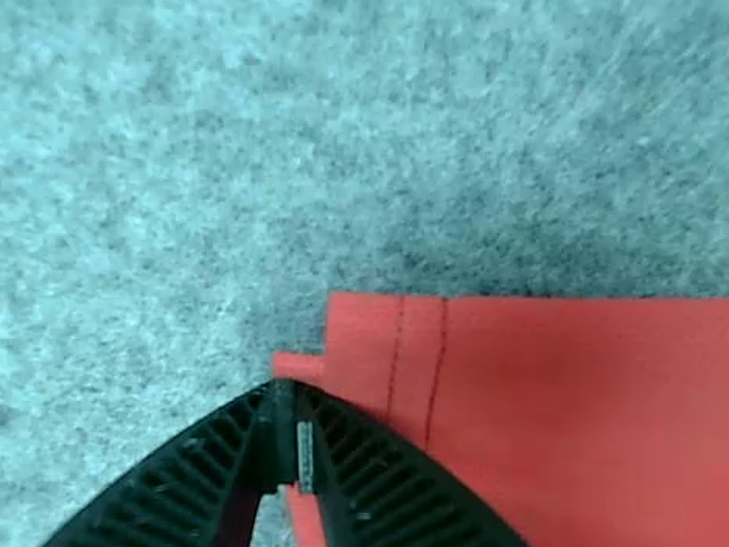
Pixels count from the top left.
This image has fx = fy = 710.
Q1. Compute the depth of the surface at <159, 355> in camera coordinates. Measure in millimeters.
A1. 110 millimeters.

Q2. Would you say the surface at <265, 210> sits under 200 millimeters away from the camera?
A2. Yes.

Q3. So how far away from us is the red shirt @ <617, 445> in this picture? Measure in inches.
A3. 4.8 inches.

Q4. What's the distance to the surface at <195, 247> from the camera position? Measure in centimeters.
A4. 10.4 centimeters.

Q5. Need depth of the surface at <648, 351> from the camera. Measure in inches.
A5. 4.5 inches.

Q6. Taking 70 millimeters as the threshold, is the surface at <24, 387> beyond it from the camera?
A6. Yes.

